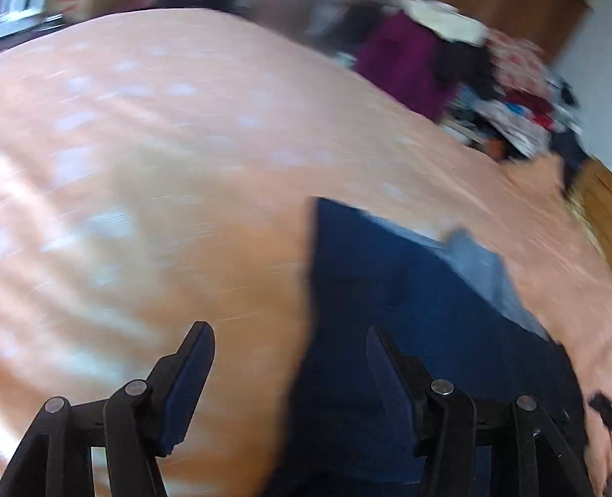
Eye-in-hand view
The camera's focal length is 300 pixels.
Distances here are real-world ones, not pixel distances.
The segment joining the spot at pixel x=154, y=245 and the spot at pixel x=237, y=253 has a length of 58 mm.
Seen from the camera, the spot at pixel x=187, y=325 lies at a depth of 158 mm.
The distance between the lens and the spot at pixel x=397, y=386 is 82 mm.
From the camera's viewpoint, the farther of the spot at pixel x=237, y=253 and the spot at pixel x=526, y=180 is the spot at pixel x=526, y=180.
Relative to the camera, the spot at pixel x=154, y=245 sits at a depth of 178 mm.
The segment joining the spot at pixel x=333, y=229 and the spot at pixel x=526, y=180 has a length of 1358 mm.
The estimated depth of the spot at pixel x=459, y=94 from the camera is 1315 mm.
